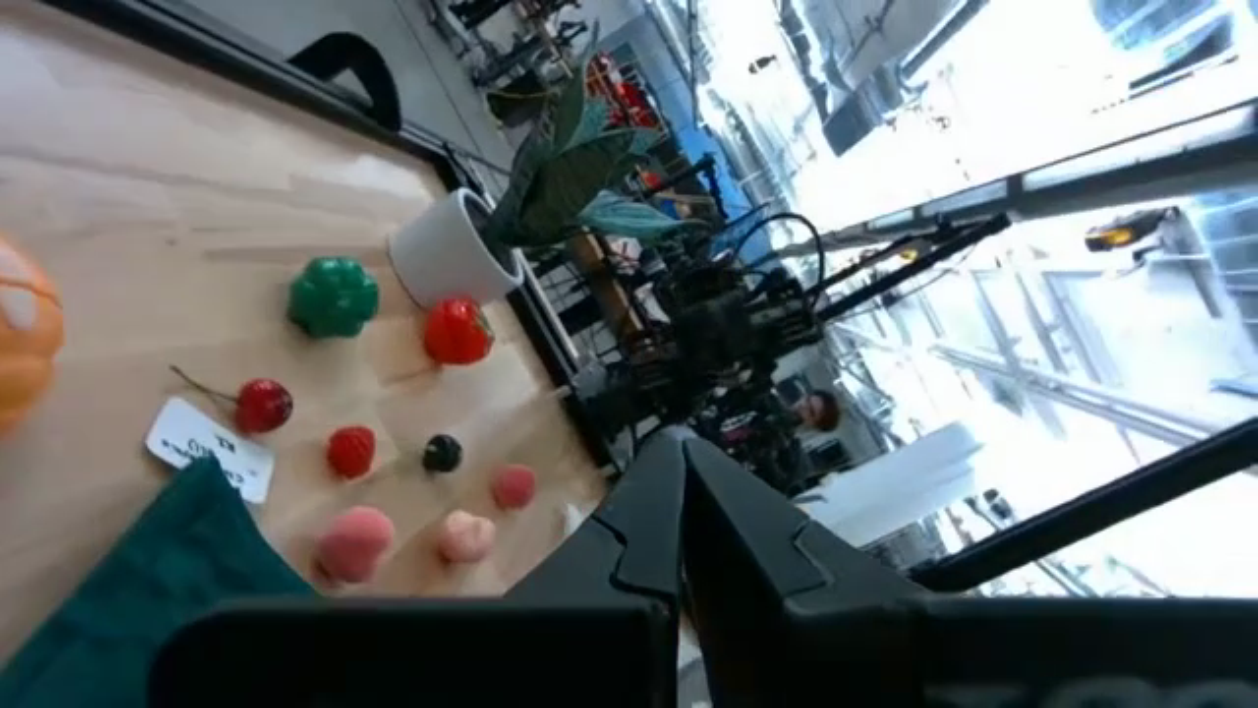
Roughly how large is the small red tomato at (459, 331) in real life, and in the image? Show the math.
Real size ≈ 5.0 cm
Edge pixels: (425, 331), (490, 331)
Size in the image = 490 − 425 = 65 px
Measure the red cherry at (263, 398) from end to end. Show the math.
Real size ≈ 2.3 cm
Edge pixels: (263, 380), (263, 431)
Size in the image = 431 − 380 = 51 px
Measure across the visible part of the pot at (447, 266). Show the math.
Real size ≈ 8.8 cm
Edge pixels: (424, 213), (483, 303)
Size in the image = √((483 − 424)² + (303 − 213)²) = 108 px
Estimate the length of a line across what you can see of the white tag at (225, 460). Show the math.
Real size ≈ 5.1 cm
Edge pixels: (155, 419), (267, 484)
Size in the image = √((267 − 155)² + (484 − 419)²) = 129 px
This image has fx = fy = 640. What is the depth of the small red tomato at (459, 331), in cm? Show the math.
Distance from the camera = focal length × real size ÷ size in the image = 640 × 5.0 ÷ 65 = 49.2 cm
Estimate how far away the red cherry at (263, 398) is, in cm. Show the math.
Distance from the camera = focal length × real size ÷ size in the image = 640 × 2.3 ÷ 51 = 28.9 cm
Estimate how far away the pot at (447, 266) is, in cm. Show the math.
Distance from the camera = focal length × real size ÷ size in the image = 640 × 8.8 ÷ 108 = 52.1 cm
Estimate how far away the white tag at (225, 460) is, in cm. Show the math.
Distance from the camera = focal length × real size ÷ size in the image = 640 × 5.1 ÷ 129 = 25.3 cm
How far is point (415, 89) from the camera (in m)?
3.543
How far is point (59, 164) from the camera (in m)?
0.267
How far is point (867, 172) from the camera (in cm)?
427.1
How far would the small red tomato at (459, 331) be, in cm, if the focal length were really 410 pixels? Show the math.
Distance from the camera = focal length × real size ÷ size in the image = 410 × 5.0 ÷ 65 = 31.5 cm
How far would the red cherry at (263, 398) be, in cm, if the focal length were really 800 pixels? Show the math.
Distance from the camera = focal length × real size ÷ size in the image = 800 × 2.3 ÷ 51 = 36.1 cm
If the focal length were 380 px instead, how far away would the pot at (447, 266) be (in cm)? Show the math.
Distance from the camera = focal length × real size ÷ size in the image = 380 × 8.8 ÷ 108 = 31.0 cm
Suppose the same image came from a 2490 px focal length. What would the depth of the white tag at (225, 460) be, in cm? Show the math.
Distance from the camera = focal length × real size ÷ size in the image = 2490 × 5.1 ÷ 129 = 98.4 cm
